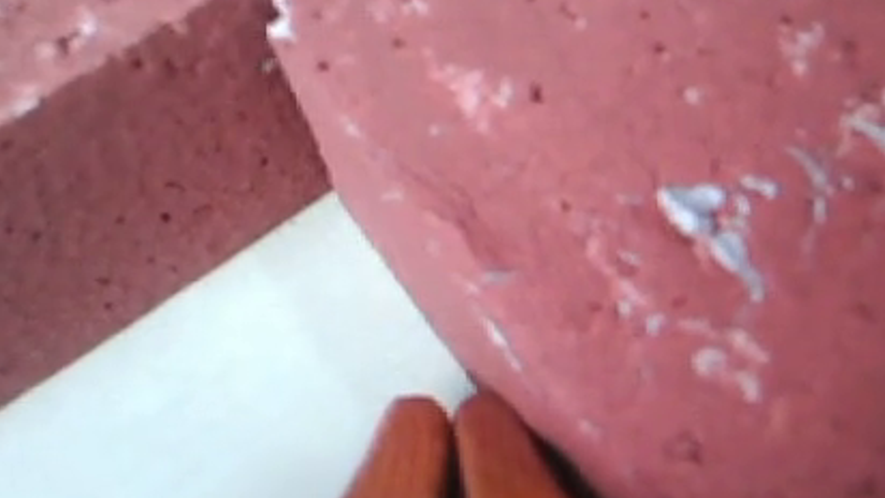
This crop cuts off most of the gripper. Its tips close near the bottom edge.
Query: What side-to-side motion aligns the claw with the back brick @ (33, 97)?
Result: left 4.0 cm
Query: Robot, how far up or down in your own frame do you need to shift to line up with the back brick @ (33, 97)?
Result: up 4.5 cm
